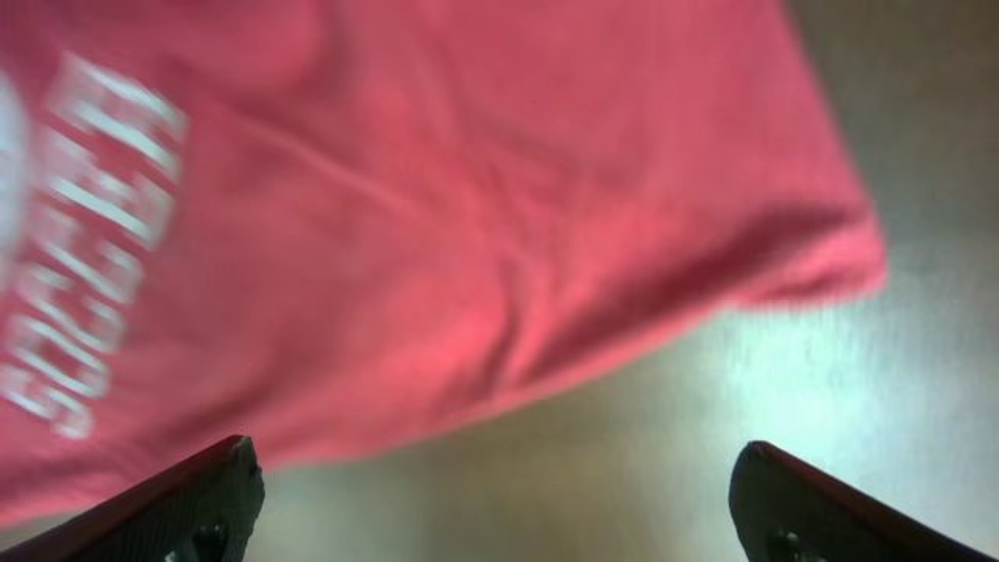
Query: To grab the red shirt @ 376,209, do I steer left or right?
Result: left
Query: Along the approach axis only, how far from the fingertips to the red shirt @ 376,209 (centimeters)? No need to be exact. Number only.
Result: 18
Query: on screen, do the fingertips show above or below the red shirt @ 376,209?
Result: below
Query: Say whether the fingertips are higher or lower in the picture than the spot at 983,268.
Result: lower
